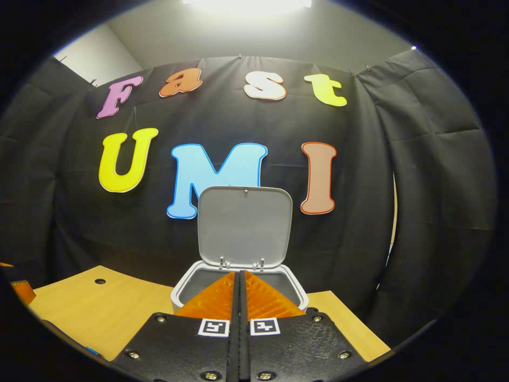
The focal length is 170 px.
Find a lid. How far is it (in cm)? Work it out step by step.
Pixel: (243, 213)
Endpoints: (198, 225), (290, 228)
Size in pixels = sqrt((290 - 198)^2 + (228 - 225)^2) = 92 px
Real size ≈ 19.4 cm
Depth = focal length * real size / size in pixels = 170 * 19.4 / 92 = 35.8 cm
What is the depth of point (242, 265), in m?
0.358
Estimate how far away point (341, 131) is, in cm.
58.4
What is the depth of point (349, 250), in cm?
59.7
